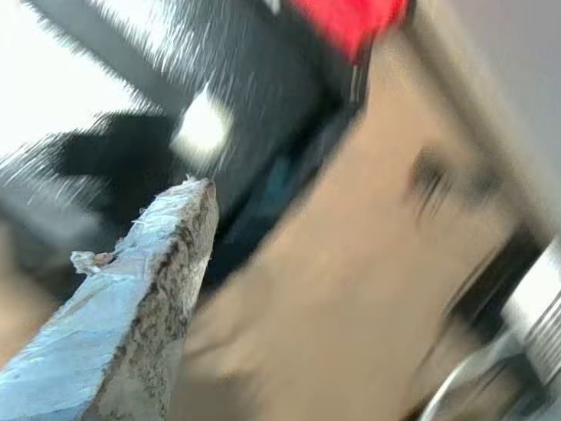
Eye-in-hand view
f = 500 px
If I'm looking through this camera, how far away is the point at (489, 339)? 59.1 cm
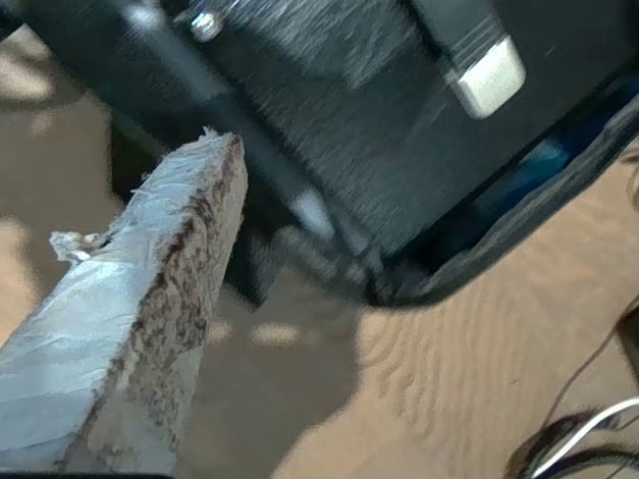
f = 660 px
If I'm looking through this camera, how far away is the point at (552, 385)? 61.0 cm
